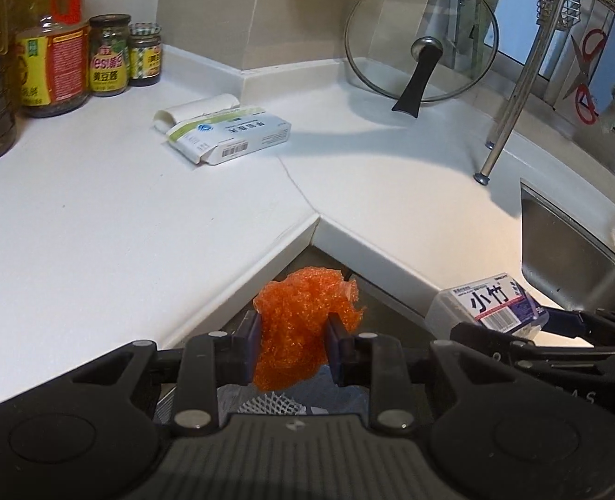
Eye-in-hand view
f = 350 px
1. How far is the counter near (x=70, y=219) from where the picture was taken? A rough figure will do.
approx. 250 millimetres
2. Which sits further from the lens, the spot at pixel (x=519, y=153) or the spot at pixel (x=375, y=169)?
the spot at pixel (x=519, y=153)
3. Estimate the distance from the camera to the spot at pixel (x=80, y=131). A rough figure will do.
approx. 346 millimetres
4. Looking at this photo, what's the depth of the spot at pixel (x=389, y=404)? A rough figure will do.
approx. 68 millimetres
